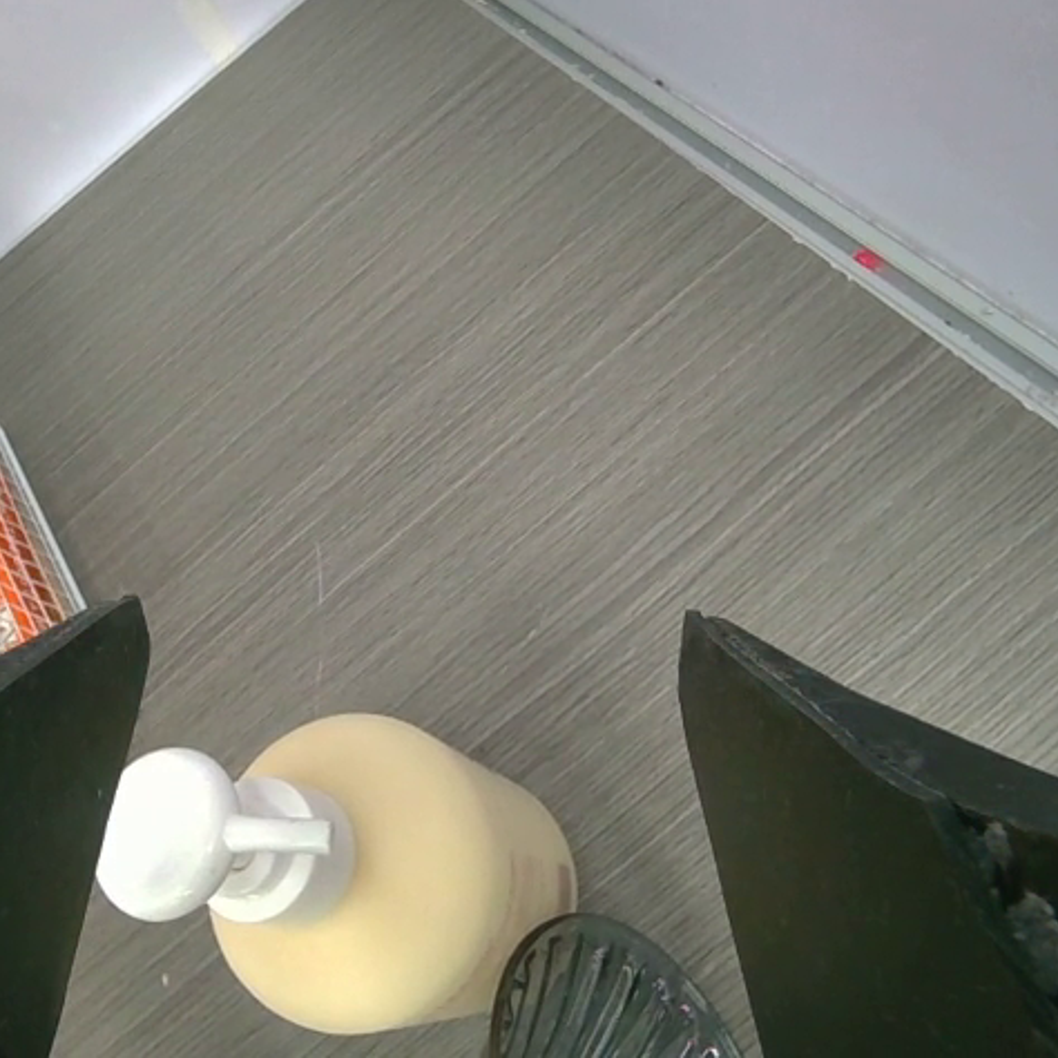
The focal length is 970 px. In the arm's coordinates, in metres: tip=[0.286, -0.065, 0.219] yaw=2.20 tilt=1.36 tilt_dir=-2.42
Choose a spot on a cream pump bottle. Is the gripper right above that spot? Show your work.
Cream pump bottle: pixel (369, 862)
Where the gripper would land: (655, 828)
Error right in the picture ≈ -0.043 m
Error up in the picture ≈ -0.023 m
Picture right, in the arm's axes = (cos(yaw), sin(yaw)) = (cos(2.20), sin(2.20)) = (-0.589, 0.808)
Picture up, in the arm's axes = (-sin(yaw), cos(yaw)) = (-0.808, -0.589)
Move = error right × picture right + error up × picture up = -0.043 × (-0.589, 0.808) + (-0.023) × (-0.808, -0.589) = (0.044, -0.021) m
New position = tip + move = (0.286, -0.065) + (0.044, -0.021) = (0.330, -0.086) m
Distance to move = √(0.044² + (-0.021)²) = 0.049 m
Lined up (within 0.02 m)? 0.049 ≥ 0.02, so no
